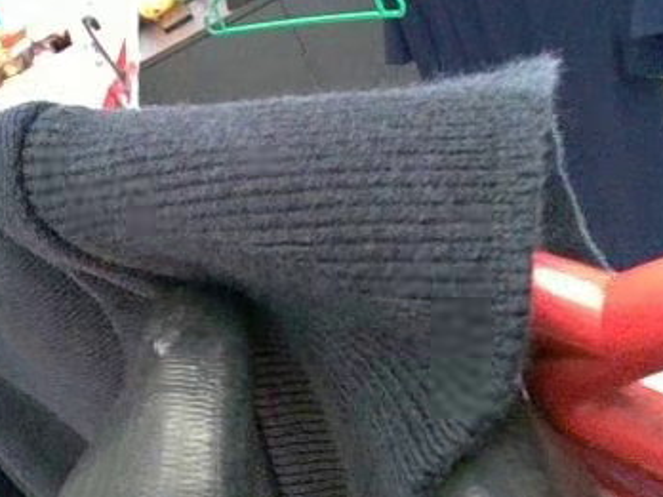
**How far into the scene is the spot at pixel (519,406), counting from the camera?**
roughly 0.068 metres

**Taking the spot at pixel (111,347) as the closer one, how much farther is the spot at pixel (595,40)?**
roughly 0.801 metres

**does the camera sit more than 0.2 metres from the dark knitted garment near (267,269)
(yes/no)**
no

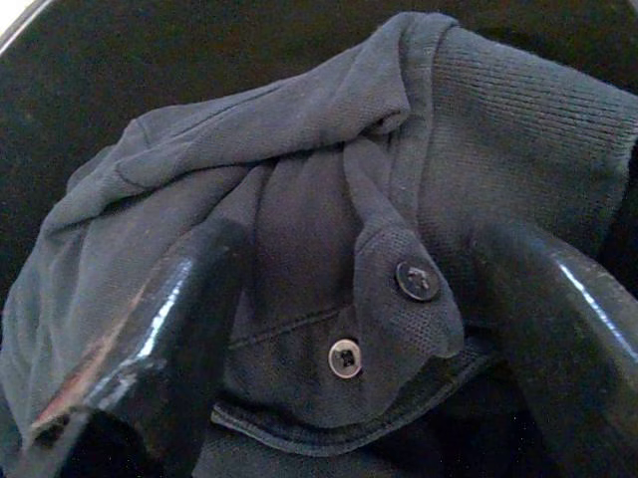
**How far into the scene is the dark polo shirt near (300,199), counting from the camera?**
roughly 0.112 metres

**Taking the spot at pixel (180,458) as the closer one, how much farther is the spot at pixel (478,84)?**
roughly 0.038 metres

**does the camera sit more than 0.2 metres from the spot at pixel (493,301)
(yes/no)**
no

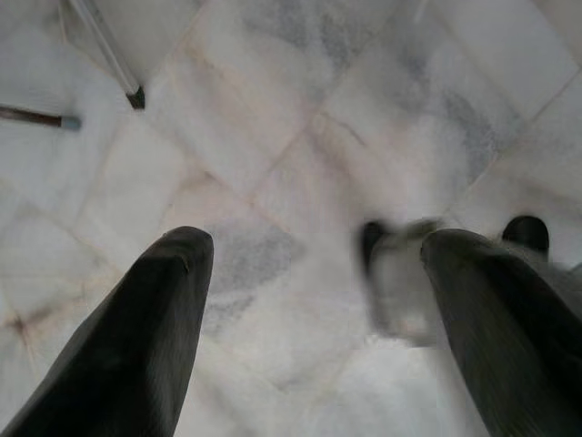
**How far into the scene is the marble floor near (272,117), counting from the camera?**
roughly 0.622 metres

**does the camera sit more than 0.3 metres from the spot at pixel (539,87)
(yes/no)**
yes

